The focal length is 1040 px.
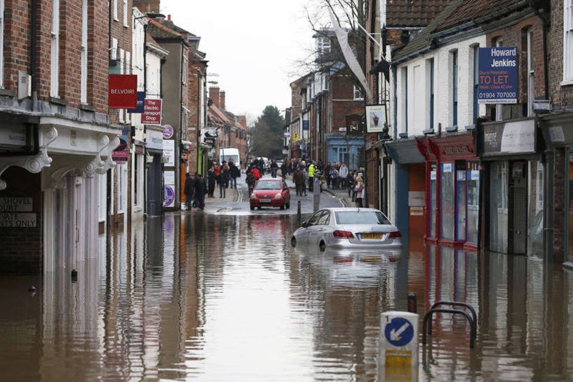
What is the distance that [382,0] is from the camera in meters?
40.8

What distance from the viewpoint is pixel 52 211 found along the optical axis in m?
21.6

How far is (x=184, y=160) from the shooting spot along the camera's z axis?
5856 centimetres

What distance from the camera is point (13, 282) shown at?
777 inches

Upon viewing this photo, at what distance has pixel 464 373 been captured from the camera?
10852 millimetres

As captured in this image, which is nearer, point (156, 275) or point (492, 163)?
point (156, 275)

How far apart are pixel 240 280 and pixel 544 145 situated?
8.67 m

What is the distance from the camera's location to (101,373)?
10719 mm

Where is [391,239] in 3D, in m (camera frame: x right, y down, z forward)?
(2.64, 1.22, 26.14)

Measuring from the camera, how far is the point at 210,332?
1354cm

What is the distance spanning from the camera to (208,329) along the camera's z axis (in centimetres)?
1381

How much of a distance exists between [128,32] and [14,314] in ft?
93.2

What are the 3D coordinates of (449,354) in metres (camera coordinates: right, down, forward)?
(1.88, 1.89, 12.03)

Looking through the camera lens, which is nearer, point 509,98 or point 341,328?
point 341,328

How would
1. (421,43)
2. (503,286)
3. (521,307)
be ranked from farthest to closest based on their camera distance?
(421,43) → (503,286) → (521,307)

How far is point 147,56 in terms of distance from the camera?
4938 centimetres

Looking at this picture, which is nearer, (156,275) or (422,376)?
(422,376)

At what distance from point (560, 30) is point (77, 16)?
1062cm

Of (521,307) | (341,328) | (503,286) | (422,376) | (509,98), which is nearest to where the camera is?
(422,376)

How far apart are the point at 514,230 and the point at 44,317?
51.7 feet

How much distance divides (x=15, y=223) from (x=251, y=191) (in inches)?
1538

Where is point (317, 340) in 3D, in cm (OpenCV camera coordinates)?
(38, 187, 1297)

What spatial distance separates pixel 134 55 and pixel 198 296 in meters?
28.4
